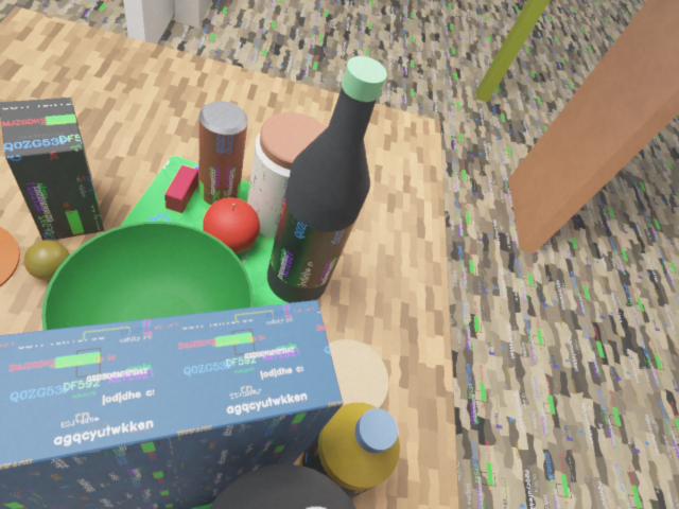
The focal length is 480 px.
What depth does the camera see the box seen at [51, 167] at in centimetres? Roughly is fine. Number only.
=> 46
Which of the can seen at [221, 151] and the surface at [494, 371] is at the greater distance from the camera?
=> surface at [494, 371]
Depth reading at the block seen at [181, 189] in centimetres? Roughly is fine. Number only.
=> 59
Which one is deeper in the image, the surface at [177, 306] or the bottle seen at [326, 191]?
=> surface at [177, 306]
